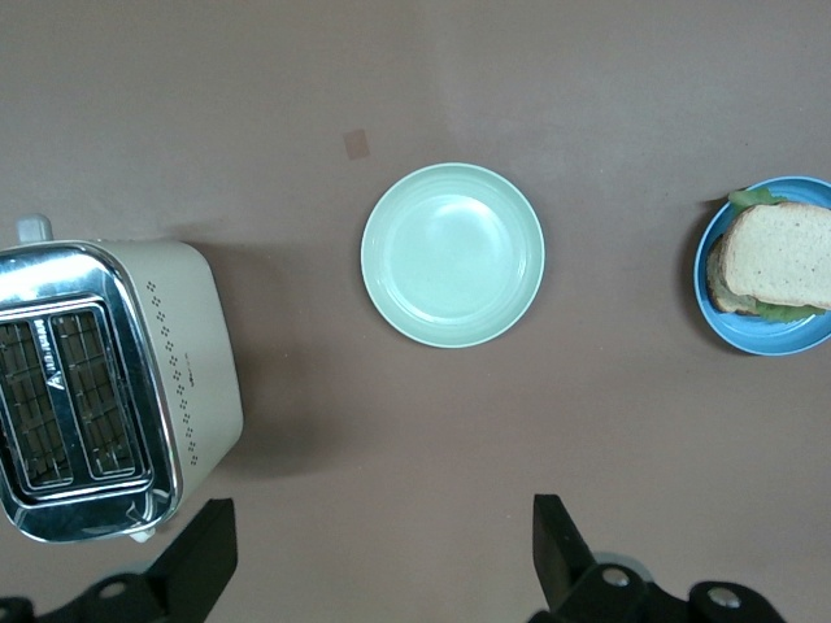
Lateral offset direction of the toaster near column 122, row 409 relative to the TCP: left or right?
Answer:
left
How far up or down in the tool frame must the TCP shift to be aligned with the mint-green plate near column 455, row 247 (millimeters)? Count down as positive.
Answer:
-105
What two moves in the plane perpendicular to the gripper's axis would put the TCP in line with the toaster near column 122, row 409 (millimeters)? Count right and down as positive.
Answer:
[-231, +34]
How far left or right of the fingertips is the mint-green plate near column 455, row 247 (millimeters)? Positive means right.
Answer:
+49
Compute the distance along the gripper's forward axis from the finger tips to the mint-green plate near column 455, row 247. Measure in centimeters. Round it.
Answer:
41
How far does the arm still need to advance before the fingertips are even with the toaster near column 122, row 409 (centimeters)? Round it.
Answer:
24
